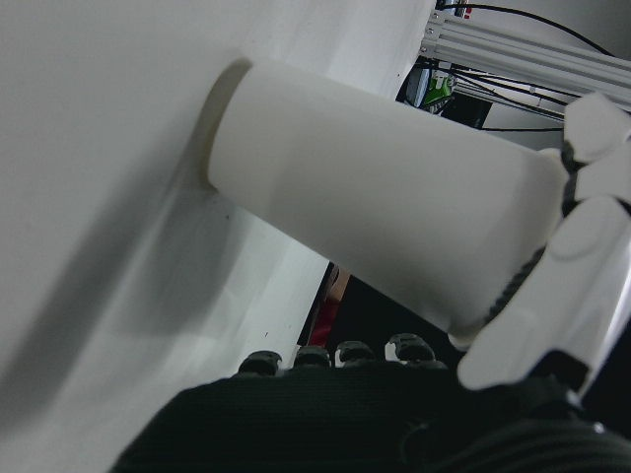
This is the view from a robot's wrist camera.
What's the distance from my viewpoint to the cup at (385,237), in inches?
5.0 inches

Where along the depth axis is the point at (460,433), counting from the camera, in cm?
7.6 centimetres

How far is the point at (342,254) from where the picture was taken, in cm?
14.2 centimetres

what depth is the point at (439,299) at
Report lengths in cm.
11.6 centimetres

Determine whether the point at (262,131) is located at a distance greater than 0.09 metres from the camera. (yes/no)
yes

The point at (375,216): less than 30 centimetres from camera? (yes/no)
yes

